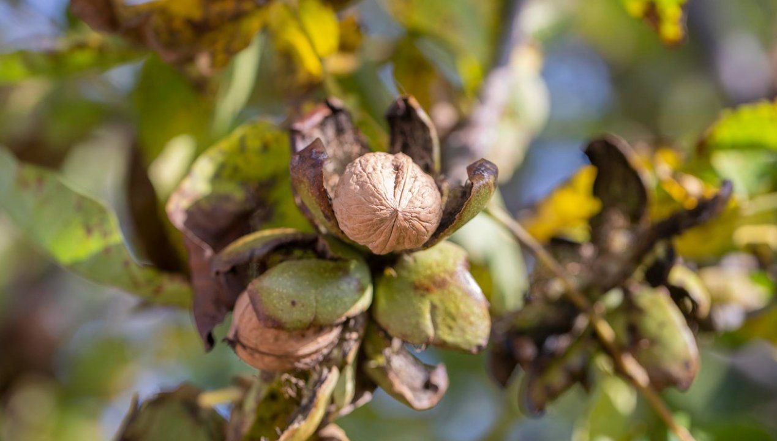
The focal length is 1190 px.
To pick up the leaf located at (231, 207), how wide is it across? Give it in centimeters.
4.8 centimeters.

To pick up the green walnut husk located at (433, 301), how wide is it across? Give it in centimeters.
3.5 centimeters.

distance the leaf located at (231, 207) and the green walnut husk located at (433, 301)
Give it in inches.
3.6 inches.

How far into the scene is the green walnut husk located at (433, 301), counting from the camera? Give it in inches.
15.1 inches.

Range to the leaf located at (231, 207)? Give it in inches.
16.9 inches.

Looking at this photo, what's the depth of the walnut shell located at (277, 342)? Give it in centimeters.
37.8 centimeters.

